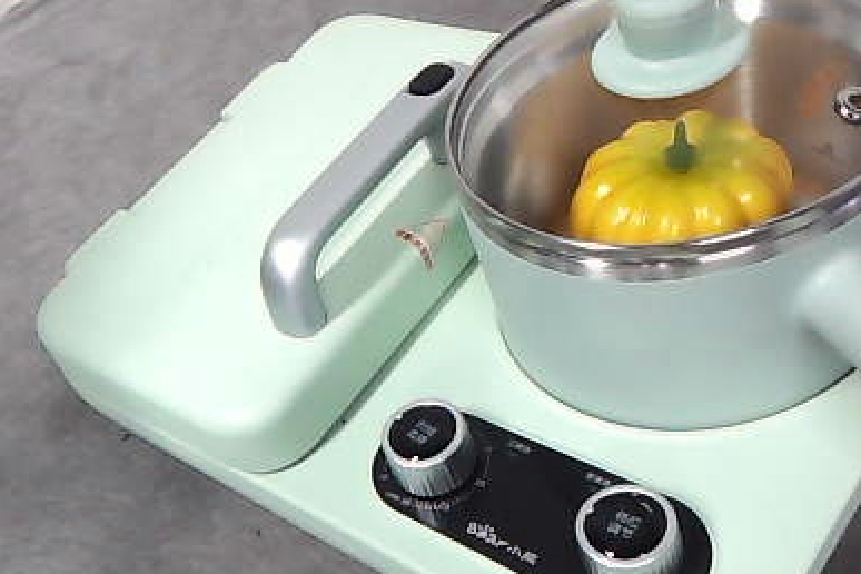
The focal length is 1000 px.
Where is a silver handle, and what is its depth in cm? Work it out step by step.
Pixel: (410, 116)
Edges: (270, 314), (456, 64)
Apparent size = √((456 − 270)² + (314 − 64)²) = 312 px
Actual size ≈ 13.2 cm
Depth = focal length × actual size / apparent size = 1000 × 13.2 / 312 = 42.3 cm
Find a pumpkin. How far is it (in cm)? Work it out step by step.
Pixel: (693, 176)
Edges: (575, 195), (785, 157)
Apparent size = √((785 − 575)² + (195 − 157)²) = 213 px
Actual size ≈ 7.5 cm
Depth = focal length × actual size / apparent size = 1000 × 7.5 / 213 = 35.2 cm
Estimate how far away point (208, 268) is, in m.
0.452
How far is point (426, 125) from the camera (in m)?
0.409
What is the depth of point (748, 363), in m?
0.335
